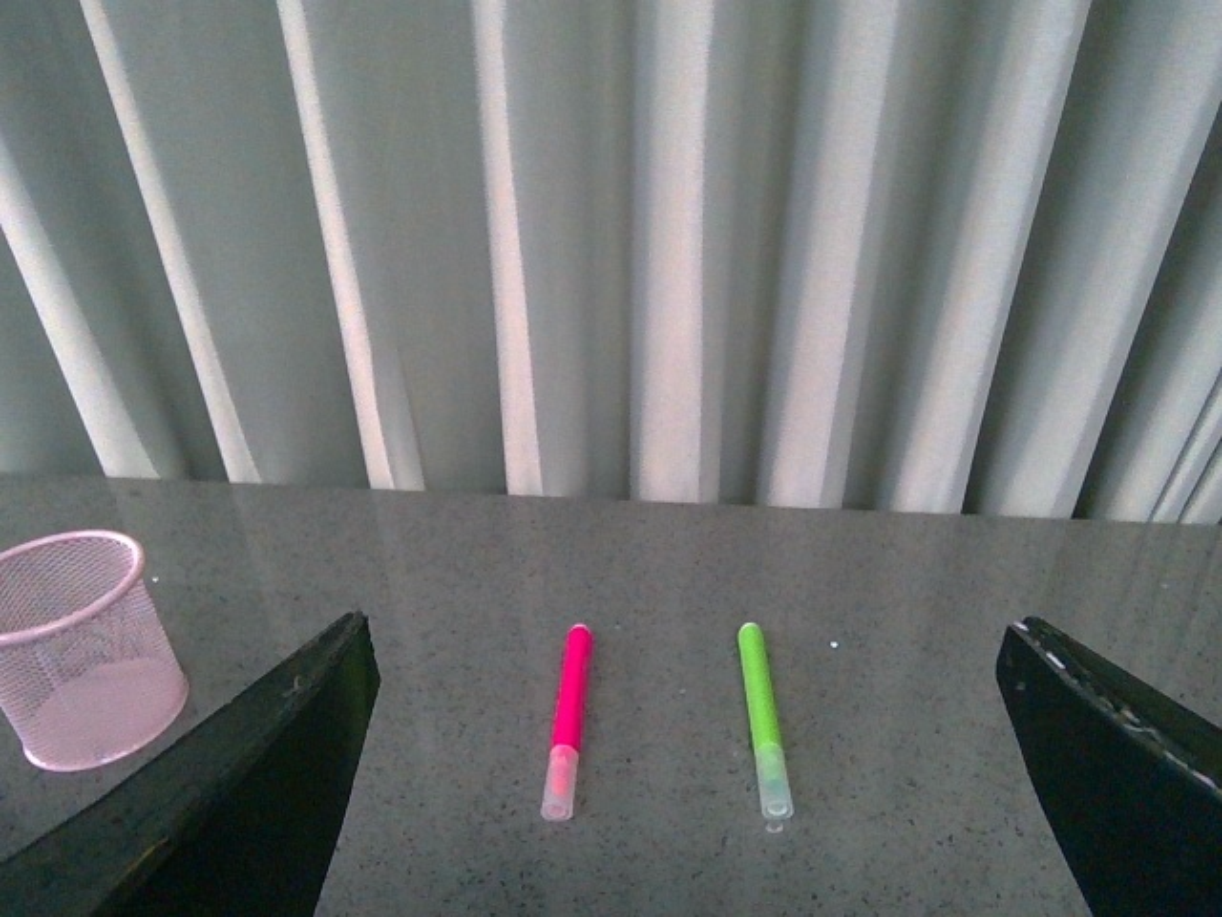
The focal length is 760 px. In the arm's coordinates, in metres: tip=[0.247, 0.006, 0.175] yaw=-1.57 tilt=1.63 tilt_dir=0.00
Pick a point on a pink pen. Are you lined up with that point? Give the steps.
Pink pen: pixel (579, 648)
Where the gripper would land if lowered vertically: below the picture
Error right in the picture: about -0.035 m
Error up in the picture: about 0.294 m
Picture right, in the arm's axes = (cos(yaw), sin(yaw)) = (cos(-1.57), sin(-1.57)) = (0.001, -1.000)
Picture up, in the arm's axes = (-sin(yaw), cos(yaw)) = (1.000, 0.001)
Move = error right * picture right + error up * picture up = -0.035 * (0.001, -1.000) + 0.294 * (1.000, 0.001) = (0.294, 0.035) m
Goal = tip + move = (0.247, 0.006) + (0.294, 0.035) = (0.541, 0.041) m
Length of the move = sqrt(0.294^2 + 0.035^2) = 0.296 m
Lined up (within 0.02 m)? 0.296 >= 0.02, so no
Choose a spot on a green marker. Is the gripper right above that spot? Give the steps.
Green marker: pixel (760, 707)
Where the gripper would land if lowered vertically: below the picture
Error right in the picture: about 0.069 m
Error up in the picture: about 0.244 m
Picture right, in the arm's axes = (cos(yaw), sin(yaw)) = (cos(-1.57), sin(-1.57)) = (0.001, -1.000)
Picture up, in the arm's axes = (-sin(yaw), cos(yaw)) = (1.000, 0.001)
Move = error right * picture right + error up * picture up = 0.069 * (0.001, -1.000) + 0.244 * (1.000, 0.001) = (0.244, -0.069) m
Goal = tip + move = (0.247, 0.006) + (0.244, -0.069) = (0.491, -0.063) m
Length of the move = sqrt(0.244^2 + (-0.069)^2) = 0.254 m
Lined up (within 0.02 m)? 0.254 >= 0.02, so no
